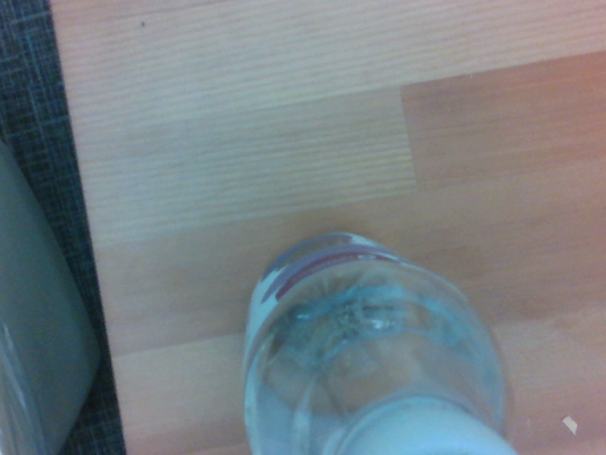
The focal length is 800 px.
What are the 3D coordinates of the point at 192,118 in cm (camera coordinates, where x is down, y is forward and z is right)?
(-4.4, 31.9, -4.4)

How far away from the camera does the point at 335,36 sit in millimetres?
322

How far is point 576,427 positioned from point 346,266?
0.582 feet

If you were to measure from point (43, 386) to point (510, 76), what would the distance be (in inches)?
13.51

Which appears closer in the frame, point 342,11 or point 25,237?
point 342,11

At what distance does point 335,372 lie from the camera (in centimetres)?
16.5

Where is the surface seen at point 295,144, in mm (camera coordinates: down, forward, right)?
(-33, 322, -3)

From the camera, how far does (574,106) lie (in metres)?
0.329

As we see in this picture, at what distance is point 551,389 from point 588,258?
0.055 meters

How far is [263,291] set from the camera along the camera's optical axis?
250mm

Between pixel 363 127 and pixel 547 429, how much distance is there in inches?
5.60

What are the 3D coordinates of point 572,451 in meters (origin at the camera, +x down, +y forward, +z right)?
(0.090, 0.332, 0.108)

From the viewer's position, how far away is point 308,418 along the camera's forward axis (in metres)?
0.161

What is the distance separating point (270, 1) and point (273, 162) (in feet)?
0.212

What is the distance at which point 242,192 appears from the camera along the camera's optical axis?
321 mm

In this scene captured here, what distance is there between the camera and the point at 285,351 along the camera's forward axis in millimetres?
182

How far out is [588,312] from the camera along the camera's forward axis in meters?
0.331

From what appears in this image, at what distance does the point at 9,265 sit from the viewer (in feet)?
1.794

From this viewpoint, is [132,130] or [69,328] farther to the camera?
[69,328]

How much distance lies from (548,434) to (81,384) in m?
0.420

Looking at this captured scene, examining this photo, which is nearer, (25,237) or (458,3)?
(458,3)
